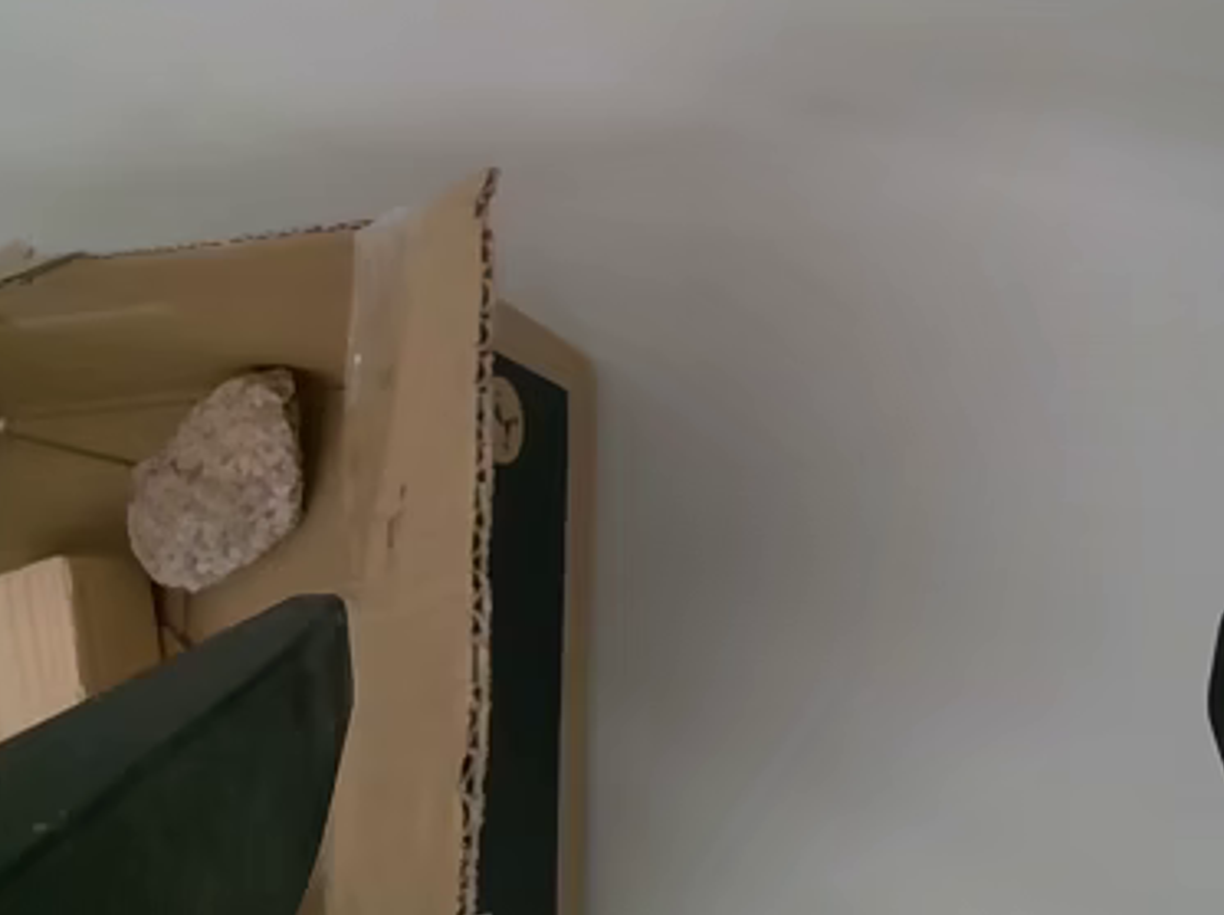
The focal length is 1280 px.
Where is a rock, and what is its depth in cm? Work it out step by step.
Pixel: (214, 500)
Endpoints: (214, 391), (214, 582)
Apparent size = 582 - 391 = 191 px
Actual size: about 5.6 cm
Distance from the camera = focal length * actual size / apparent size = 1280 * 5.6 / 191 = 37.5 cm
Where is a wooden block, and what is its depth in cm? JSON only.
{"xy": [27, 644], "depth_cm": 35.3}
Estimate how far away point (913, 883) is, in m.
0.300
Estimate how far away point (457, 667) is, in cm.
18.3
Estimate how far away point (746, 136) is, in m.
0.361
